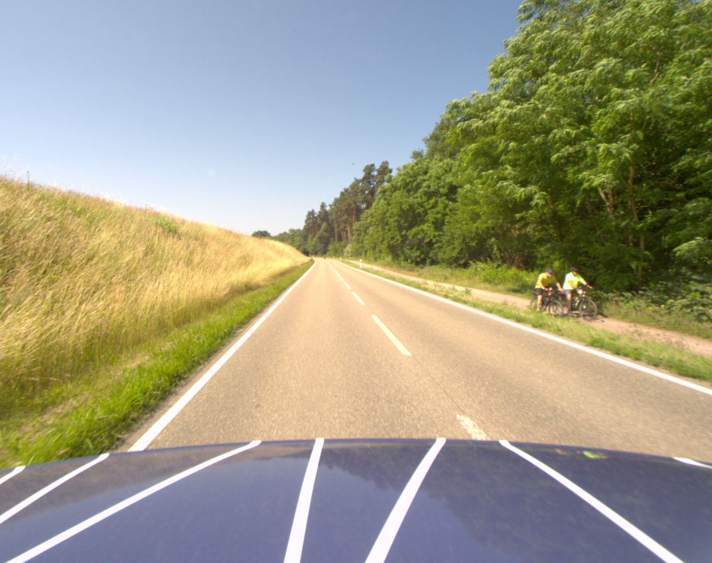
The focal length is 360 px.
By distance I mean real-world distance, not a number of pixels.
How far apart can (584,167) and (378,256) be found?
6288 centimetres

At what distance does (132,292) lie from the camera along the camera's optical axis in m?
8.37

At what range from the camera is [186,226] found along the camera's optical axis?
2403cm

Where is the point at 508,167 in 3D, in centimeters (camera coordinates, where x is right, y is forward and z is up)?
(586, 1452, 451)

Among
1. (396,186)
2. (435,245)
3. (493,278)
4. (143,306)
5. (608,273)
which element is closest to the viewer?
(143,306)

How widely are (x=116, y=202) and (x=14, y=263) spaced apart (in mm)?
11170

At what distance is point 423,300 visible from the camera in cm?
1345

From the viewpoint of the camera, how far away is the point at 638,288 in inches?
570

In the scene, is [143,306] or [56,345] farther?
[143,306]

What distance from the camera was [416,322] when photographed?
922 cm

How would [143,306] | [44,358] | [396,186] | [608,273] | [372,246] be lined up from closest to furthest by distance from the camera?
1. [44,358]
2. [143,306]
3. [608,273]
4. [396,186]
5. [372,246]

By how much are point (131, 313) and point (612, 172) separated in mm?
13166

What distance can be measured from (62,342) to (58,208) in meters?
8.89

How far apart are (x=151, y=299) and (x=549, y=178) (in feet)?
42.2

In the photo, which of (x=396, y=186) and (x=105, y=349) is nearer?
(x=105, y=349)

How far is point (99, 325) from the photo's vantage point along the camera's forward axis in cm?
664

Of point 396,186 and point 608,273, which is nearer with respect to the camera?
point 608,273

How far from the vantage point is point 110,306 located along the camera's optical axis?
658 centimetres

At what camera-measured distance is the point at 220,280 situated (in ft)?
46.7

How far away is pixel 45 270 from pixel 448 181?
34987mm

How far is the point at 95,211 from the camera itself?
14.3 m

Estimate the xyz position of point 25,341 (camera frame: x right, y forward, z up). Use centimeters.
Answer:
(-394, 393, -72)

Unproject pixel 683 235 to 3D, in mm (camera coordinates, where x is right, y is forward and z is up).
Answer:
(10205, 12387, 1495)
